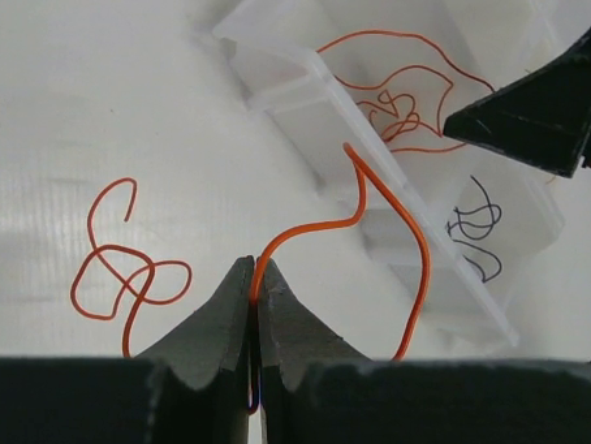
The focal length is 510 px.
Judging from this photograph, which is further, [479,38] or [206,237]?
[479,38]

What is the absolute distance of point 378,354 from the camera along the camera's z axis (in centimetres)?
42.7

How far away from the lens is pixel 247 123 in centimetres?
34.4

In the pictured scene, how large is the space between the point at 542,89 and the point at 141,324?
0.853ft

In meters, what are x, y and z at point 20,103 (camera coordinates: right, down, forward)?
(-0.142, -0.061, 0.252)

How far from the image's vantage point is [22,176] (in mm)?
253

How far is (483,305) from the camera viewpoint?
15.25 inches

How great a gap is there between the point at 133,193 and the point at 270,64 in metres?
0.11

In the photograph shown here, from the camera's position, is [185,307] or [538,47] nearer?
[185,307]

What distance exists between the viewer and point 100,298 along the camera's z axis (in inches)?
11.02

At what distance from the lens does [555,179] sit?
623 mm

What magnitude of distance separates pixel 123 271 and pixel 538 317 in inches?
19.29

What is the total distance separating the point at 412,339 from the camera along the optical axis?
1.489 feet

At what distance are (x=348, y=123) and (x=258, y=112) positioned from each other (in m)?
0.07

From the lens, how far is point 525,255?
0.49 meters

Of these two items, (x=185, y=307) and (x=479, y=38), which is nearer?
(x=185, y=307)

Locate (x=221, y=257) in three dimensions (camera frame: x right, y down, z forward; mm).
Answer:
(-48, 23, 331)
